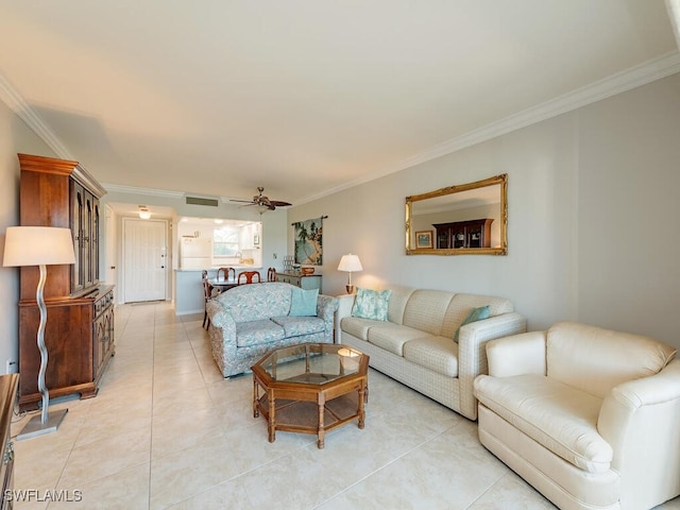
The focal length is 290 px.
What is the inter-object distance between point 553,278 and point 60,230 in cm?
402

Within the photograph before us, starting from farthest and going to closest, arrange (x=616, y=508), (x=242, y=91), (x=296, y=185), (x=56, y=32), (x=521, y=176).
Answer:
(x=296, y=185)
(x=521, y=176)
(x=242, y=91)
(x=56, y=32)
(x=616, y=508)

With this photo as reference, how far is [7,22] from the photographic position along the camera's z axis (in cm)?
162

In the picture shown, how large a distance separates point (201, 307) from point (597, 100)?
6.88 m

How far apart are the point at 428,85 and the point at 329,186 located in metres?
3.33

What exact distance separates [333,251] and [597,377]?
14.0 feet

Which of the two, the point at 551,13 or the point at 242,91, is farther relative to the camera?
the point at 242,91

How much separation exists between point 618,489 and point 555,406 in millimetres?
376

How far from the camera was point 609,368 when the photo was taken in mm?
1778

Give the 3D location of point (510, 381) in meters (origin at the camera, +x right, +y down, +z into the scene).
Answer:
(1.11, 0.83, 1.90)

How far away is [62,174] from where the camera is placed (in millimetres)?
2494

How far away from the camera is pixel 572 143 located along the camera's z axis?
2.43 m

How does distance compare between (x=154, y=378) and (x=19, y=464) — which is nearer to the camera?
(x=19, y=464)

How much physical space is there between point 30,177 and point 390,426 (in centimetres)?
351

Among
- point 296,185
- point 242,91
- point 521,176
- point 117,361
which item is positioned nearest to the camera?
point 242,91

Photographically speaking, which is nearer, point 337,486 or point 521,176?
point 337,486

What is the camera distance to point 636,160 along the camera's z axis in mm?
2107

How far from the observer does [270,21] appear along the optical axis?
1609mm

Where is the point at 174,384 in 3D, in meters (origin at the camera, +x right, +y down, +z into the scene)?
(-1.62, 1.27, 2.87)

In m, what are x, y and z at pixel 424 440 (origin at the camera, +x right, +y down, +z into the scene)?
(0.59, 1.29, 2.03)

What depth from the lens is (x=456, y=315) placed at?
2.96 meters

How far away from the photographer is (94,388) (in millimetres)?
2592

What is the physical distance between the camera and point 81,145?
11.1ft
